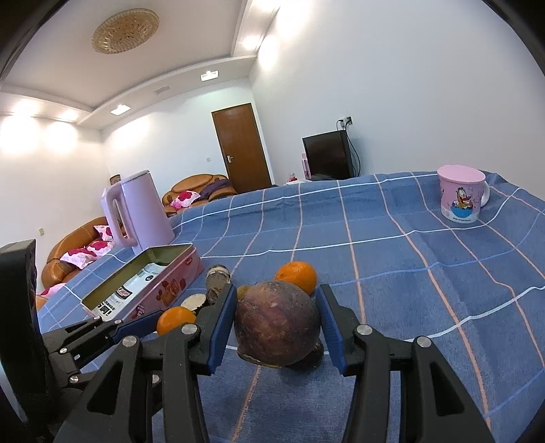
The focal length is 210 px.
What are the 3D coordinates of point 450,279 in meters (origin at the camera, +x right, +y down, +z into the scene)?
(0.194, 0.050, 0.166)

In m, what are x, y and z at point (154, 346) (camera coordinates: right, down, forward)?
(-0.048, 0.045, 0.065)

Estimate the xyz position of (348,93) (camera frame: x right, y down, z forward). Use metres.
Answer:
(0.592, -1.136, 1.328)

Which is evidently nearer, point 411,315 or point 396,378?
point 396,378

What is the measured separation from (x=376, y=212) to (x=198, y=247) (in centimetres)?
38.1

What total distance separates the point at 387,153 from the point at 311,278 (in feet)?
4.621

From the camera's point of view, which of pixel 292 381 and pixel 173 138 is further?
pixel 173 138

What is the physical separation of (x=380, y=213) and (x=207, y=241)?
1.241 ft

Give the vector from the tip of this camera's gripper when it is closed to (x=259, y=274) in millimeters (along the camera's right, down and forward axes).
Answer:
(-22, 19, 159)

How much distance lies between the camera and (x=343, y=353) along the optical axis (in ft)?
0.214

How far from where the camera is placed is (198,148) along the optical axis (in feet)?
12.858

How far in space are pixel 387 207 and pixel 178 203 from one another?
3497mm

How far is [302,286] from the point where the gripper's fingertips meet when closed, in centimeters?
8.9

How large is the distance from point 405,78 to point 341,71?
666mm

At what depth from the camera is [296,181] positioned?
2.440 metres

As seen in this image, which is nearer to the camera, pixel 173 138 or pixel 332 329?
pixel 332 329

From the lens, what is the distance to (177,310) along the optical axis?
15.6 centimetres

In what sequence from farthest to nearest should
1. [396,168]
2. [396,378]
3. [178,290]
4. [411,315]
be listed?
[396,168], [178,290], [411,315], [396,378]

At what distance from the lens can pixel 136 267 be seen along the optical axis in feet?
1.157

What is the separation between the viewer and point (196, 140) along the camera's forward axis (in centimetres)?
385.7

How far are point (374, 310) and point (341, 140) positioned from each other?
1.605m

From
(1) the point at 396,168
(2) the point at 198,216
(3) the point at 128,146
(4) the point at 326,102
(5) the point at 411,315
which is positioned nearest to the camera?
(5) the point at 411,315

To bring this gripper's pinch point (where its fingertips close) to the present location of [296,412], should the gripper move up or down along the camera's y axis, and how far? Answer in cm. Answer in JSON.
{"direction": "down", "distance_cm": 8.8}

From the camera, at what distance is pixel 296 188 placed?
471mm

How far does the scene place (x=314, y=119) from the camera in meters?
2.009

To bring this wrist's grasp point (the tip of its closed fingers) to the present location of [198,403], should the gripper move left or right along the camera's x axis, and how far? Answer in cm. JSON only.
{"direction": "left", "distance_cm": 2.3}

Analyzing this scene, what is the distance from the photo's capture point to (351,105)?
1.373 metres
